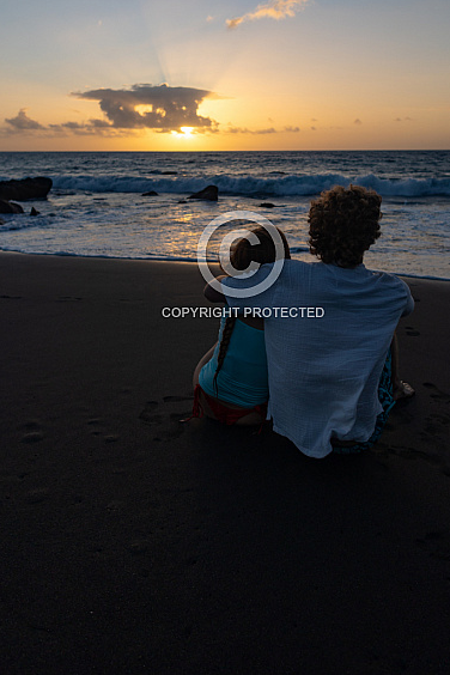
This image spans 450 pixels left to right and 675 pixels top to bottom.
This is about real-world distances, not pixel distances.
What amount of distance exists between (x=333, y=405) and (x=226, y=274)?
78 centimetres

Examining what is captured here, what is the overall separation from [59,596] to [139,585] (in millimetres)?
274

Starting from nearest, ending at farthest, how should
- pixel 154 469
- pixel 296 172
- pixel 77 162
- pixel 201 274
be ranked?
pixel 154 469
pixel 201 274
pixel 296 172
pixel 77 162

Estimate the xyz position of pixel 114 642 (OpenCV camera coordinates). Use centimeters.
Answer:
(-35, 95, 178)

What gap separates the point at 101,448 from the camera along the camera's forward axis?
2.80 m

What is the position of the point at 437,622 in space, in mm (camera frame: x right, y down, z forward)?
(715, 944, 1821)

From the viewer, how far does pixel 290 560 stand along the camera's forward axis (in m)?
2.09

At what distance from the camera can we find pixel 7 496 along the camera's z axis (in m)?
2.42

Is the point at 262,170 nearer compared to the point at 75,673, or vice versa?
the point at 75,673

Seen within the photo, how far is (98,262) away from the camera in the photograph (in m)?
7.50

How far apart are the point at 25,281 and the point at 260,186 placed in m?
22.1

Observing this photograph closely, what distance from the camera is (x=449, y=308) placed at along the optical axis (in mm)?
5110

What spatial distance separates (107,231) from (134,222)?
202 centimetres

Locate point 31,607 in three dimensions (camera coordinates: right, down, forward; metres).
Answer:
(-0.66, 0.90, 1.90)

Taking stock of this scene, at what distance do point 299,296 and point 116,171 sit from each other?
43.7 m

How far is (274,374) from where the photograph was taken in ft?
8.15

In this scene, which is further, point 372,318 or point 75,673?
point 372,318

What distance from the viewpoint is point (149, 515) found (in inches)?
91.6

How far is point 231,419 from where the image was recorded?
289 centimetres

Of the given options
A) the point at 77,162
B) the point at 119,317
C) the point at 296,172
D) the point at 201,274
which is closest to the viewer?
the point at 119,317

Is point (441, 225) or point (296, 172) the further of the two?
point (296, 172)

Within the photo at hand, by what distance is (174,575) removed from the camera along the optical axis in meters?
2.02

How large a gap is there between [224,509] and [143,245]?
7328mm
